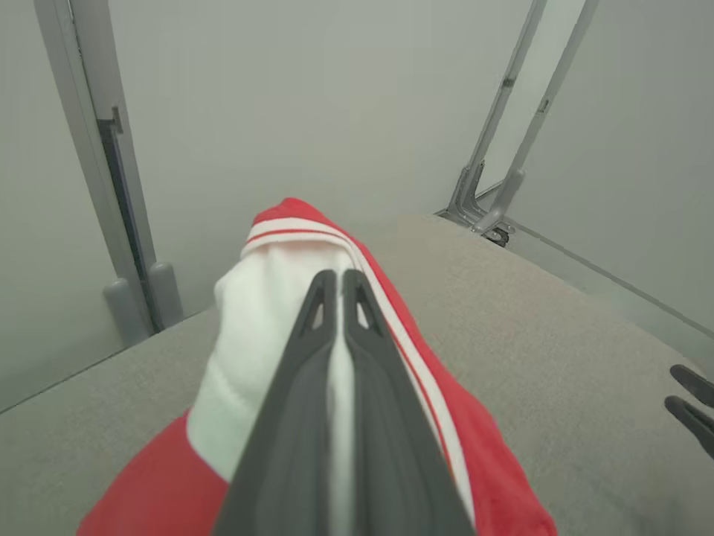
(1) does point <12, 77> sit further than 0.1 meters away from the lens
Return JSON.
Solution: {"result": true}
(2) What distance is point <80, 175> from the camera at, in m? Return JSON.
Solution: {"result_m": 0.434}
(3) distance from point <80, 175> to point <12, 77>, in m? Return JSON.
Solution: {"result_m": 0.124}
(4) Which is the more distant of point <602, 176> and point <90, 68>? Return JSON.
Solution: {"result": "point <602, 176>"}
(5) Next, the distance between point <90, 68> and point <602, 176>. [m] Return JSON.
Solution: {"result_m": 0.979}
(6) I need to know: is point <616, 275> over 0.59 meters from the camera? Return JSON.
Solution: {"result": true}
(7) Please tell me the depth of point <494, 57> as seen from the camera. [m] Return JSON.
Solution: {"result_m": 0.891}
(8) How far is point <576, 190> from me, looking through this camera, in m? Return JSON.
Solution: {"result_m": 0.879}
